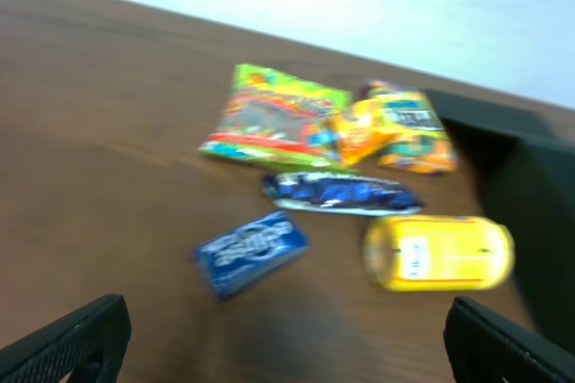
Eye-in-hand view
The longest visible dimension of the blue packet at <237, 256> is 7.7 centimeters.
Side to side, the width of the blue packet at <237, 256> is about 3.9 centimeters.
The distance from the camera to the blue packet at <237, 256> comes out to 24.0 centimeters.
